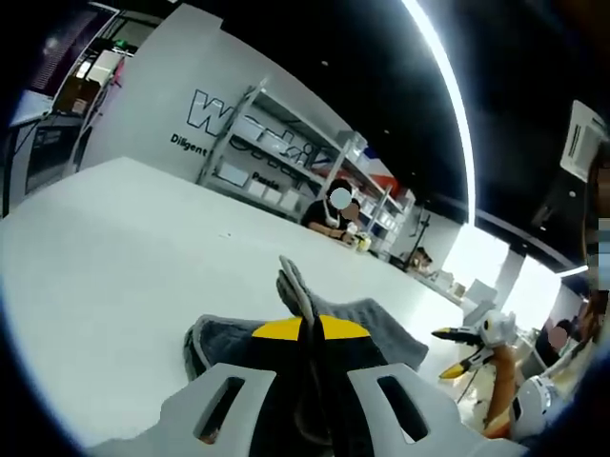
point (459, 156) depth (from camera) (m): 2.63
point (439, 300) range from camera (m): 1.25
point (437, 199) z-depth (m): 4.73
